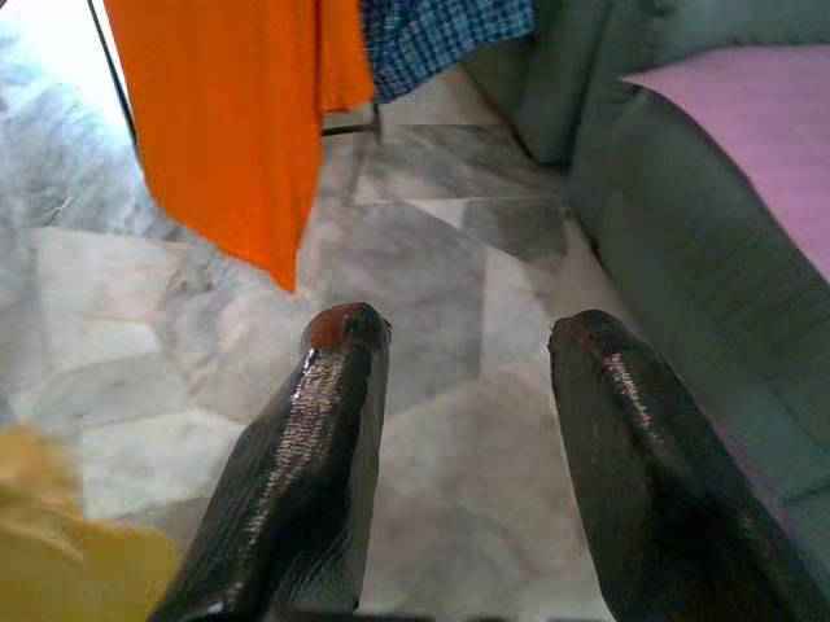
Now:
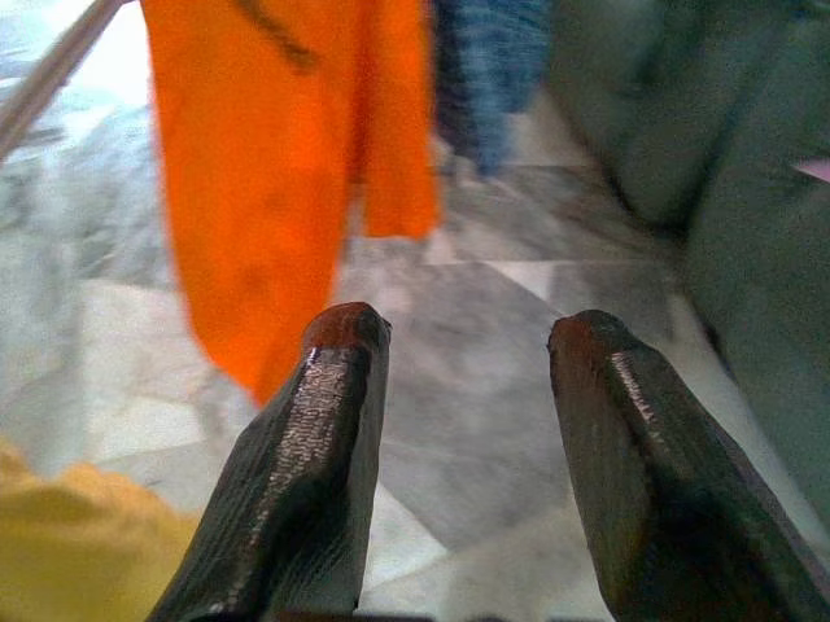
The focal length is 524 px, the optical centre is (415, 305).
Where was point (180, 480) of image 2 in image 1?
[141, 382]
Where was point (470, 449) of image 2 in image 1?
[397, 343]
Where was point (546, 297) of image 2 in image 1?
[460, 226]
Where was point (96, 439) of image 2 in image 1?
[60, 354]
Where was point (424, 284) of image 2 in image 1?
[353, 219]
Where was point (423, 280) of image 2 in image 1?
[351, 216]
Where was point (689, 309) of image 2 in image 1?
[578, 229]
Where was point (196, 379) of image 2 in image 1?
[151, 303]
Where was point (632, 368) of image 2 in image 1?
on the gripper
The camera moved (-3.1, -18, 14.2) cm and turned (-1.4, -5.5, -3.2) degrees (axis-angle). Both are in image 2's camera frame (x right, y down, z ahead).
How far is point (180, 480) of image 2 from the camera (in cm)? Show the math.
Match in image 1: (141, 382)
Lens distortion: small
With the camera's turn undone = (141, 382) rotated by (1.4, 5.5, 3.2) degrees = (200, 353)
Parallax in y = 353 - 480 = -127 px
Pixels from centre = 353 - 305 = 48 px
Depth = (focal length * move down - pixels from centre * move ahead) / parallax = (524 * (-18) - 48 * 14.2) / (-127) = (-9432 - 681.6) / (-127) = -10113.6 / (-127) = 79.6 cm
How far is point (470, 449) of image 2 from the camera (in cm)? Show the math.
Match in image 1: (397, 343)
Lens distortion: small
With the camera's turn undone = (397, 343) rotated by (1.4, 5.5, 3.2) degrees = (446, 331)
Parallax in y = 331 - 449 = -118 px
Pixels from centre = 331 - 305 = 26 px
Depth = (focal length * move down - pixels from centre * move ahead) / parallax = (524 * (-18) - 26 * 14.2) / (-118) = (-9432 - 369.2) / (-118) = -9801.2 / (-118) = 83.1 cm
